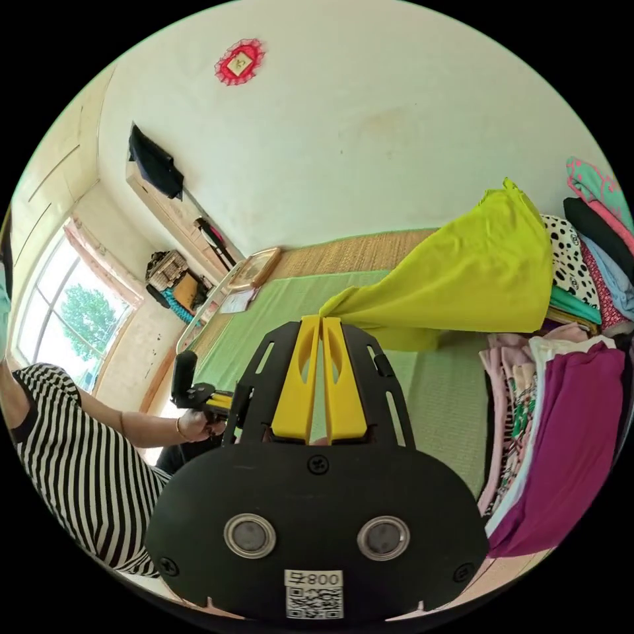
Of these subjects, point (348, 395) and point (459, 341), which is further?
point (459, 341)

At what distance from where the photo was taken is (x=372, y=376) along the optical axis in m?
0.08

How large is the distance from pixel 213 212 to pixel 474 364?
1348mm

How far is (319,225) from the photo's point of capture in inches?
28.54

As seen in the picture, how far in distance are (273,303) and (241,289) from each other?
298mm

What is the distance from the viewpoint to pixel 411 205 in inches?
18.93

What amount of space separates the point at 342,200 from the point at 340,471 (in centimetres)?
72.5

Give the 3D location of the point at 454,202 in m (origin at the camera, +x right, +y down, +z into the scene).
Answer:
(0.414, -0.357, 0.396)

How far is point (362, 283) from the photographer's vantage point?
52.1 centimetres

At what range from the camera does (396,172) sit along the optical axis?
415mm

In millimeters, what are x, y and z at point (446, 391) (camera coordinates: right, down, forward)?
(221, 121, 258)

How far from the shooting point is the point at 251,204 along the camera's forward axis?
29.98 inches

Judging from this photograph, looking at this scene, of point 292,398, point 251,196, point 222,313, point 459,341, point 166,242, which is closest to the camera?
point 292,398

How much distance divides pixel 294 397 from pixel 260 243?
3.599ft

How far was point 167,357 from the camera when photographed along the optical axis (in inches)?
86.17

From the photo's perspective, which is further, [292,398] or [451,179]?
[451,179]

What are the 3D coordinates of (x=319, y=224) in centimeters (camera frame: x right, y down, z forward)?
(0.8, -40.9, 72.1)

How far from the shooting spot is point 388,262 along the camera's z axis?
1.697ft

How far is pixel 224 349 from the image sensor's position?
68.3 cm

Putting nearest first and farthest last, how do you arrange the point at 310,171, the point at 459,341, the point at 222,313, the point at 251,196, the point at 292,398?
1. the point at 292,398
2. the point at 459,341
3. the point at 310,171
4. the point at 251,196
5. the point at 222,313

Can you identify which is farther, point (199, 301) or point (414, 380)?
point (199, 301)

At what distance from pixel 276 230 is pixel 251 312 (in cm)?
44.3

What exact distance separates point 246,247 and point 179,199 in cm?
55.6
